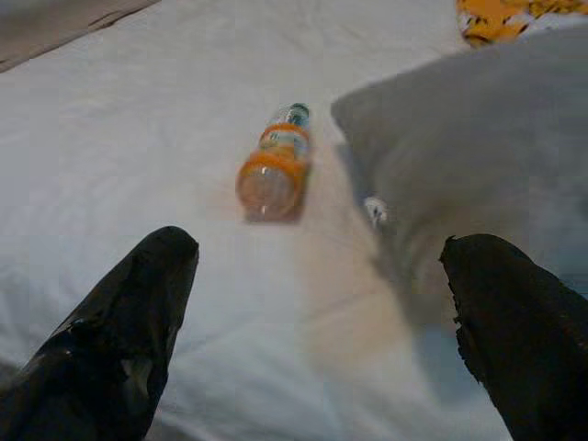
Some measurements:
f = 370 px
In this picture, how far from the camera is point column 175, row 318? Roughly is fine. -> About 8 cm.
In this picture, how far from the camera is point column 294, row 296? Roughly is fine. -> About 29 cm.
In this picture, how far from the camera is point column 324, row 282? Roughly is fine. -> About 30 cm.
